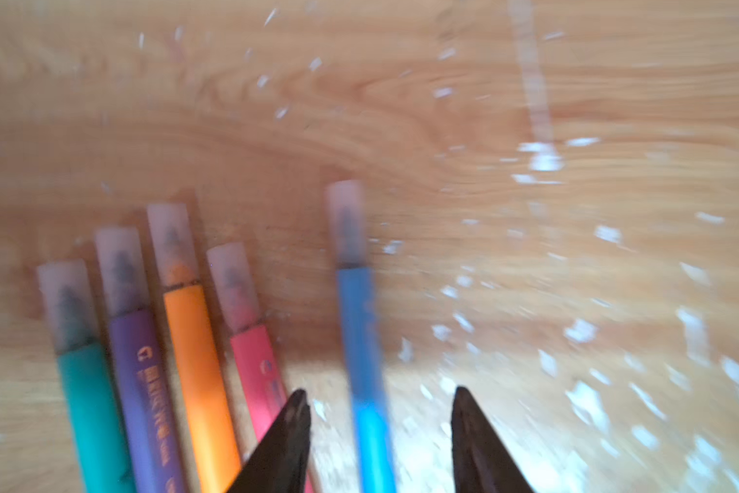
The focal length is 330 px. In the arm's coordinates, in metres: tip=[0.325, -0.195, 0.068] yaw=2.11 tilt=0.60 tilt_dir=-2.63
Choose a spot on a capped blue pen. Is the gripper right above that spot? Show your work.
Capped blue pen: at (357, 324)
Spot straight below the gripper: (368, 365)
Error right in the picture ≈ -0.005 m
Error up in the picture ≈ 0.016 m
Picture right, in the arm's axes = (cos(yaw), sin(yaw)) = (cos(2.11), sin(2.11)) = (-0.513, 0.858)
Picture up, in the arm's axes = (-sin(yaw), cos(yaw)) = (-0.858, -0.513)
Move = error right × picture right + error up × picture up = -0.005 × (-0.513, 0.858) + 0.016 × (-0.858, -0.513) = (-0.011, -0.012) m
Goal = tip + move = (0.325, -0.195) + (-0.011, -0.012) = (0.314, -0.207) m
Length of the move = √((-0.011)² + (-0.012)²) = 0.016 m
Lined up (within 0.02 m)? 0.016 < 0.02, so yes
